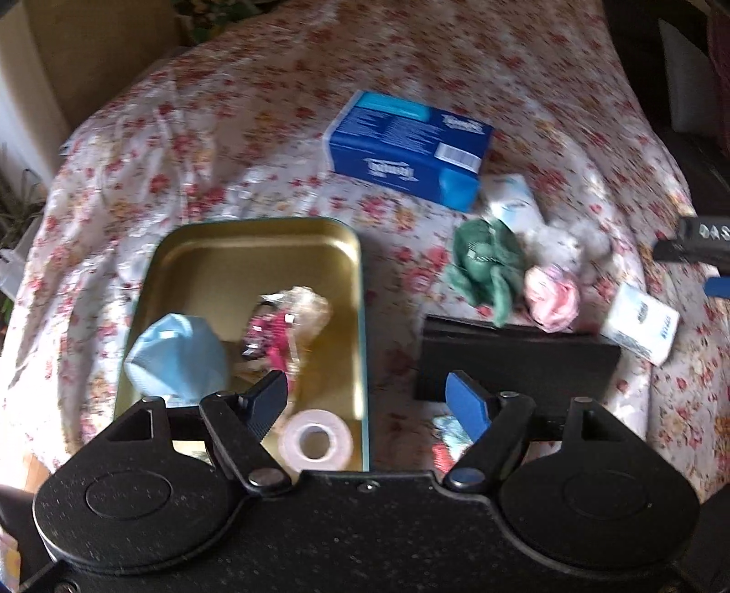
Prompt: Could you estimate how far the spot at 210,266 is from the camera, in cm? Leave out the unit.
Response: 30.1

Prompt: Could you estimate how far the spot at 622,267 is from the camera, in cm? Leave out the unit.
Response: 28.2

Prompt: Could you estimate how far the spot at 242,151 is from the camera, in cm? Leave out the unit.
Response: 35.2

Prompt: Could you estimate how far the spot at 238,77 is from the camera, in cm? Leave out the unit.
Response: 35.1

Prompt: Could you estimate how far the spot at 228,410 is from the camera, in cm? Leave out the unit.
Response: 8.6

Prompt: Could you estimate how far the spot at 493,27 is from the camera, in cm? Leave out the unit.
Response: 51.8

